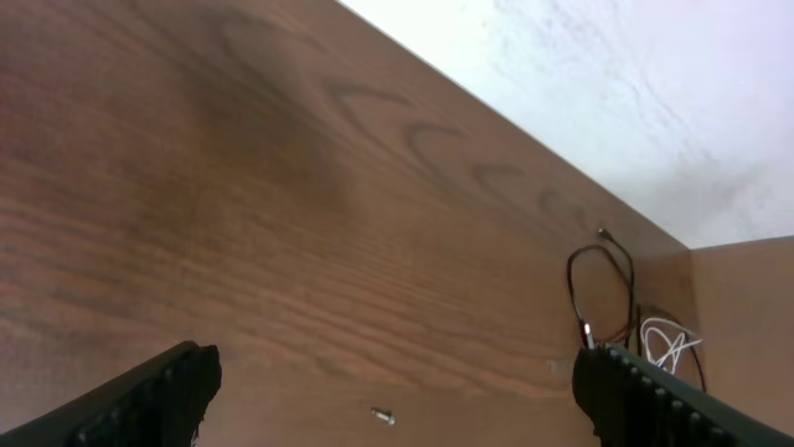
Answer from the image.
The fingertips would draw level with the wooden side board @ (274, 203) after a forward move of 22.4 cm.
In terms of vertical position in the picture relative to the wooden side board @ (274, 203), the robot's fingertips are further down.
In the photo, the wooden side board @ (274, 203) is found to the left of the gripper.
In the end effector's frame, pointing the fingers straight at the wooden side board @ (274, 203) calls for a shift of 9.9 cm to the left and 5.4 cm down.
